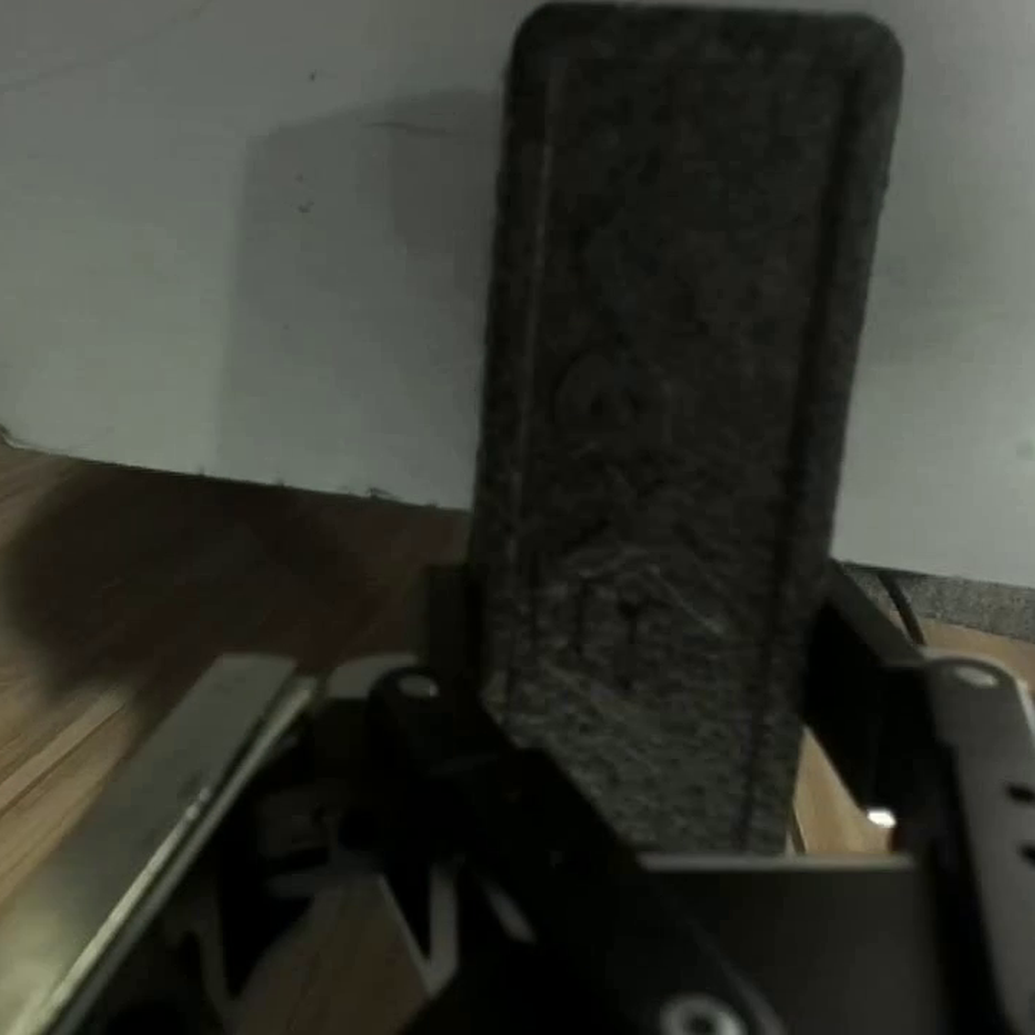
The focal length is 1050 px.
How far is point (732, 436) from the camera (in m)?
0.145
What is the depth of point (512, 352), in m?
0.147
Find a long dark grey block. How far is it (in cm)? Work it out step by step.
Location: (684, 318)
Edges: (482, 408), (844, 440)
Size in the image = sqrt((844 - 482)^2 + (440 - 408)^2) = 363 px
Physical size: about 5.0 cm
Depth = focal length * physical size / size in the image = 1050 * 5.0 / 363 = 14.5 cm
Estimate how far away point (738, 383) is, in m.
0.143
